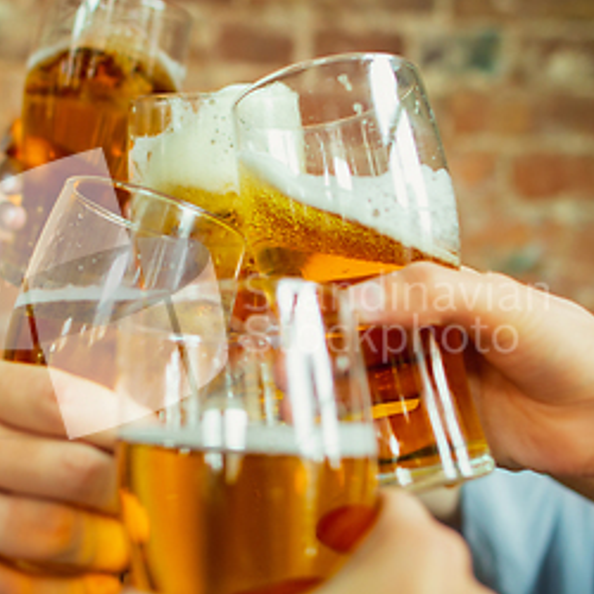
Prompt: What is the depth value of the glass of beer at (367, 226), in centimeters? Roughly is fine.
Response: I'd estimate 28 cm.

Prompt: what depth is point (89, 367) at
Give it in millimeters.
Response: It's about 263 mm away.

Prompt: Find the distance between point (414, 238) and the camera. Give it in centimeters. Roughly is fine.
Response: Approximately 29 cm.

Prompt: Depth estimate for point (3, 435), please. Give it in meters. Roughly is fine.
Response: 0.27 m, roughly.

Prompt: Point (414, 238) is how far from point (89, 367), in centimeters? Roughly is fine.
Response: About 11 cm, straight-line.

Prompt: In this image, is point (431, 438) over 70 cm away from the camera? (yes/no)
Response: No.

